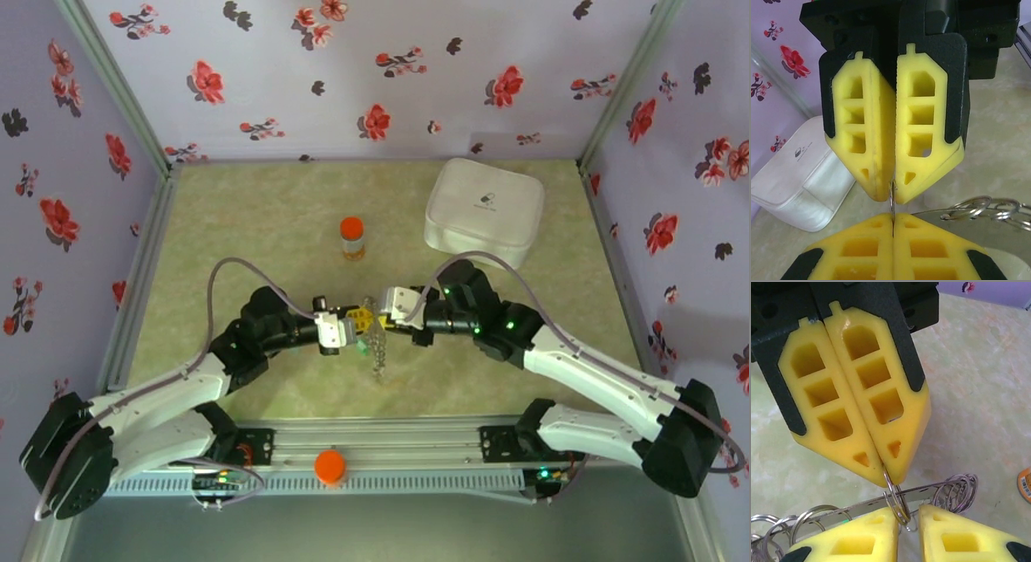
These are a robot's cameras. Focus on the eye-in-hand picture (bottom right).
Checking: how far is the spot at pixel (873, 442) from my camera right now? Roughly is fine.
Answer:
Roughly 90 millimeters from the viewpoint.
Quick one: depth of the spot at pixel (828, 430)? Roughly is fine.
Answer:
Its depth is about 93 millimeters.
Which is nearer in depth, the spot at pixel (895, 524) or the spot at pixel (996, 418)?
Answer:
the spot at pixel (895, 524)
